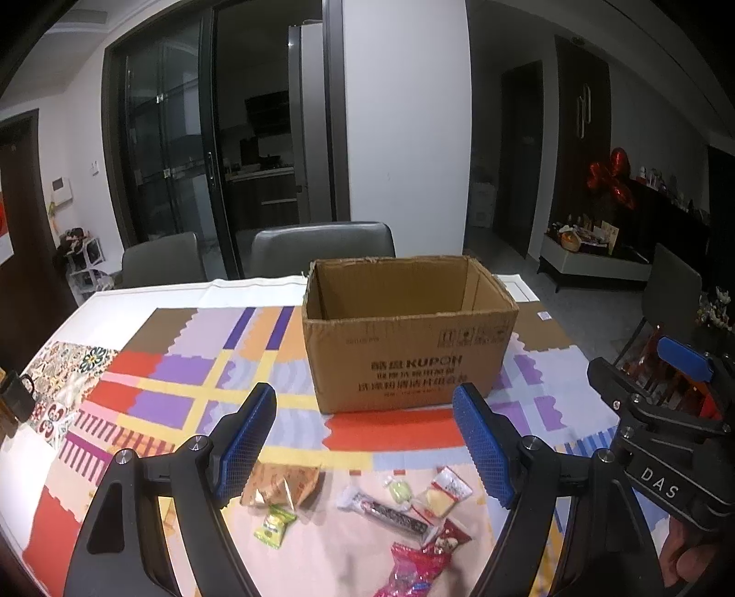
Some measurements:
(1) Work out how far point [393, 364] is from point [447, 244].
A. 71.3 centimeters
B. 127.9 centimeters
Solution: B. 127.9 centimeters
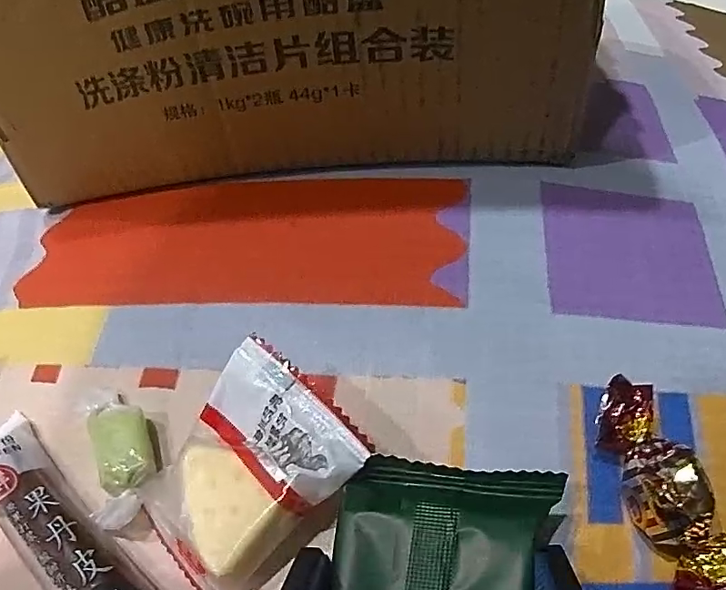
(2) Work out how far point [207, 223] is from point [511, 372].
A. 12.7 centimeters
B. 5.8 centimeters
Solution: A. 12.7 centimeters
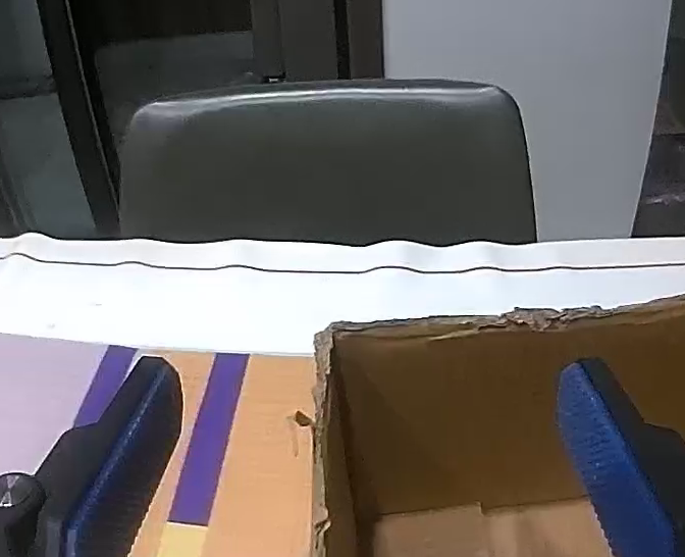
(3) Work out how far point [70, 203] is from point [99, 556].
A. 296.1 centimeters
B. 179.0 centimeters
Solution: B. 179.0 centimeters
